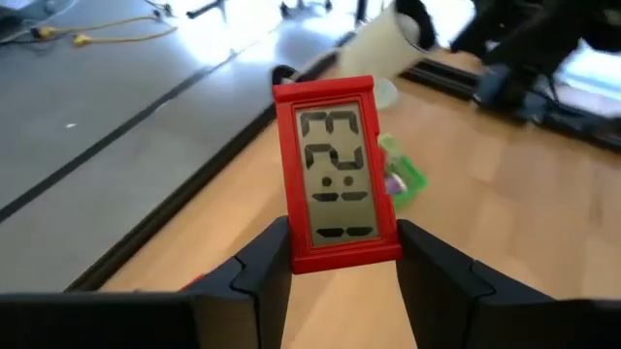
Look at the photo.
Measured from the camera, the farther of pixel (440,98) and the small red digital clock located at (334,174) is pixel (440,98).
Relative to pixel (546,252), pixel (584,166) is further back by 99 mm.
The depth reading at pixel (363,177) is 98 mm.
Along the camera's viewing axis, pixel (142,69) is 2134 mm out.
